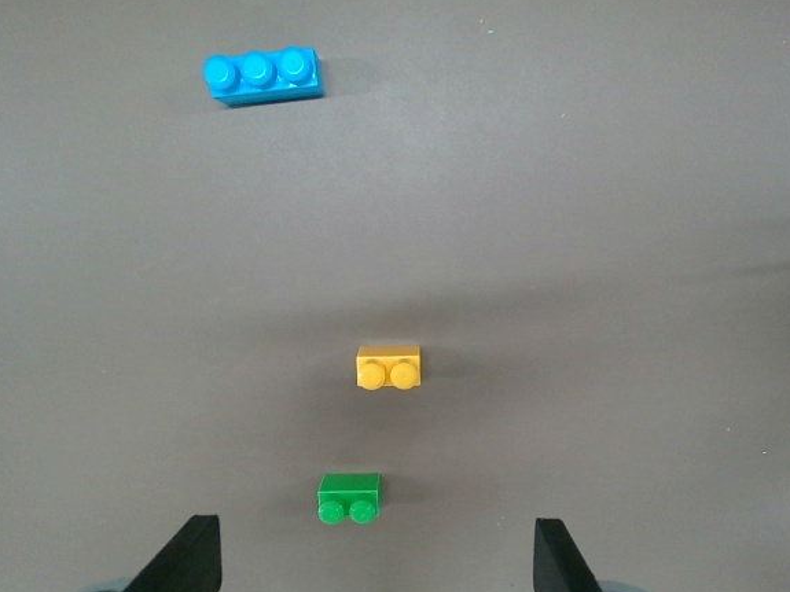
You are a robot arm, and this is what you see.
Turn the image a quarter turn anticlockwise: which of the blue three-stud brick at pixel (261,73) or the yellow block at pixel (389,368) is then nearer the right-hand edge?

the yellow block

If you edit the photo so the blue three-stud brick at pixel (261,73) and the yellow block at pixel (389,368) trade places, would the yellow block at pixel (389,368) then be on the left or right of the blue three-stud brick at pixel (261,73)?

left

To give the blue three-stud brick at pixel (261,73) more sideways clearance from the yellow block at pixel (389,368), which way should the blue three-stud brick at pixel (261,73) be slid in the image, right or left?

left

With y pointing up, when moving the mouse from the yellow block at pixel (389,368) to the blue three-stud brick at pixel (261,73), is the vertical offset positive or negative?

positive

